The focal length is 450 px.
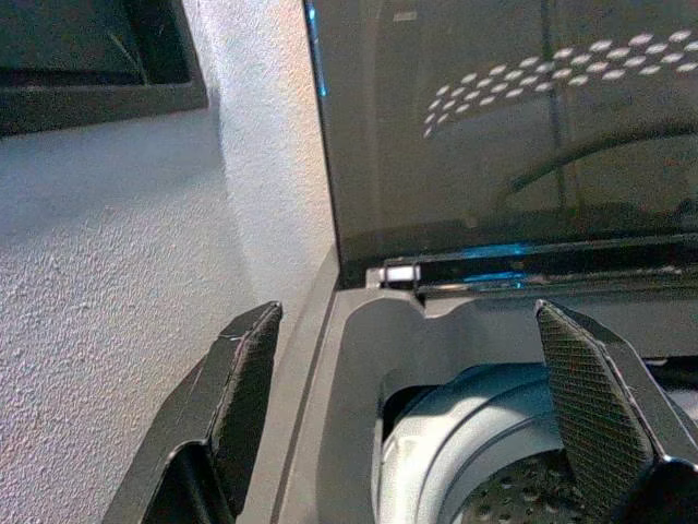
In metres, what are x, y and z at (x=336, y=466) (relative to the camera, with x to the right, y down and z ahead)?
(-0.009, 0.107, 0.231)

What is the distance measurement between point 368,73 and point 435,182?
0.304 feet

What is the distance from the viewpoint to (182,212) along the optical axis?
0.412 meters

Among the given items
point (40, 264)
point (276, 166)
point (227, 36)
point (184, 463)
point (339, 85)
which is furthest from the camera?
point (276, 166)

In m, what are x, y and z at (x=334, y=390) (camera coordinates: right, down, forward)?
(-0.011, 0.073, 0.253)

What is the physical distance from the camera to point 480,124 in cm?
31.5

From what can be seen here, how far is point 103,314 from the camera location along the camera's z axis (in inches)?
11.94

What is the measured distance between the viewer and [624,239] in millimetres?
330

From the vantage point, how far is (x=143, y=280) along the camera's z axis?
0.348m

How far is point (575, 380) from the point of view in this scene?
93 mm

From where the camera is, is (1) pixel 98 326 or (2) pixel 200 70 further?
(2) pixel 200 70

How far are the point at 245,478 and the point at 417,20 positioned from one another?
306mm

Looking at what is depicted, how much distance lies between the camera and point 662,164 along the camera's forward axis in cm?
31.4

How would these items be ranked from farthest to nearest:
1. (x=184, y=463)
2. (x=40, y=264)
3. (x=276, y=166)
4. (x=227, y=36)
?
(x=276, y=166)
(x=227, y=36)
(x=40, y=264)
(x=184, y=463)

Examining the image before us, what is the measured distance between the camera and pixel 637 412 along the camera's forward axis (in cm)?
7.4

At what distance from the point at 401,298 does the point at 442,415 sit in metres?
0.137

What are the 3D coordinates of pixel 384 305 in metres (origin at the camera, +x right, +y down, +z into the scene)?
(0.022, 0.031, 0.319)

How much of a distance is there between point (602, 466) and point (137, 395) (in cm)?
32.9

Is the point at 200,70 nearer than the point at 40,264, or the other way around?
the point at 40,264

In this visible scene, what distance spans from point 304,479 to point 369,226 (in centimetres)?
20.4

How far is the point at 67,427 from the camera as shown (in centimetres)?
26.6

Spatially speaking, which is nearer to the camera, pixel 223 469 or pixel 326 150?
pixel 223 469

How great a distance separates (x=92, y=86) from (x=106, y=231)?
100 millimetres
